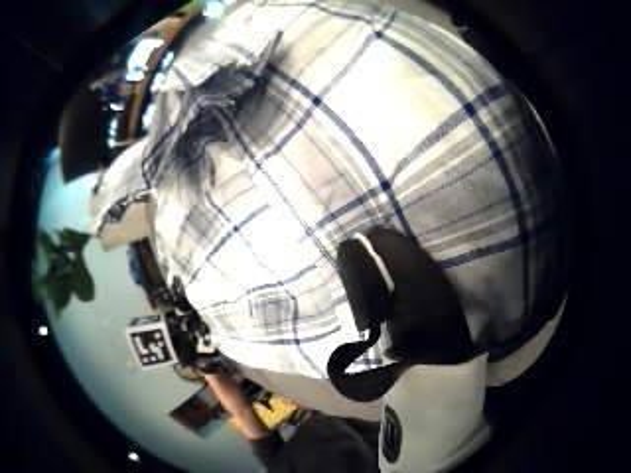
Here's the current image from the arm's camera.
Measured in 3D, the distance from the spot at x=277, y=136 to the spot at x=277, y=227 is 84 millimeters.
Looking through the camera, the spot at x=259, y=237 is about 167 millimeters away.
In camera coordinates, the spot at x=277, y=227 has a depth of 152 millimeters.
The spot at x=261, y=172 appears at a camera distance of 130 millimeters.
